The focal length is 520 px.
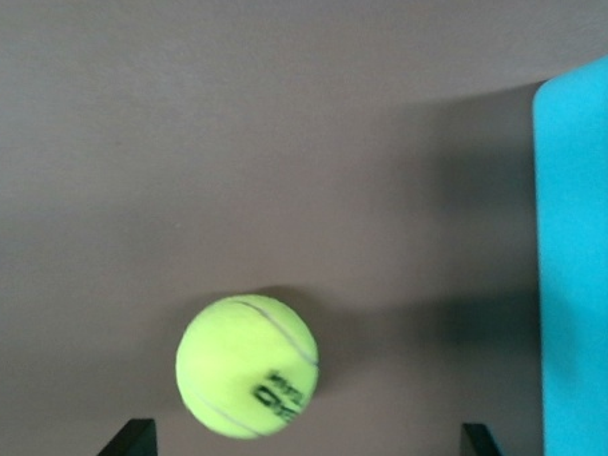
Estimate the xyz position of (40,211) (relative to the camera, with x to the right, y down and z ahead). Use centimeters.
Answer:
(-13.4, -0.8, 27.6)

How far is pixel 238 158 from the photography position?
0.871ft

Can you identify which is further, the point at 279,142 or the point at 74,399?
the point at 74,399

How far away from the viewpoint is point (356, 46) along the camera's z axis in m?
0.251

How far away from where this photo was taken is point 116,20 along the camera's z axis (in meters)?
0.255

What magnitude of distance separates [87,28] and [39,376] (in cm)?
18.7

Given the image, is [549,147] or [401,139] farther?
[401,139]

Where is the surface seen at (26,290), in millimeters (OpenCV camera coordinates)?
(-147, 34, 286)

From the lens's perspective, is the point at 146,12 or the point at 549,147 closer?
the point at 549,147

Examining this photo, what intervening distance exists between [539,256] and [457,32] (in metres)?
0.121

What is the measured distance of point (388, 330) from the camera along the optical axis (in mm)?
280

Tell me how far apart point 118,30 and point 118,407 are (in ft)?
0.658

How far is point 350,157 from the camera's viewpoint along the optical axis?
0.262 meters

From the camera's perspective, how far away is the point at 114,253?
0.279 m

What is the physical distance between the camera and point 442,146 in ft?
0.848

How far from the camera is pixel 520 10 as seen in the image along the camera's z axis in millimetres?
243

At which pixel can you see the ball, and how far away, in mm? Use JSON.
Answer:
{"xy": [247, 365], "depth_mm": 214}

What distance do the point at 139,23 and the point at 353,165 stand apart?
122 millimetres
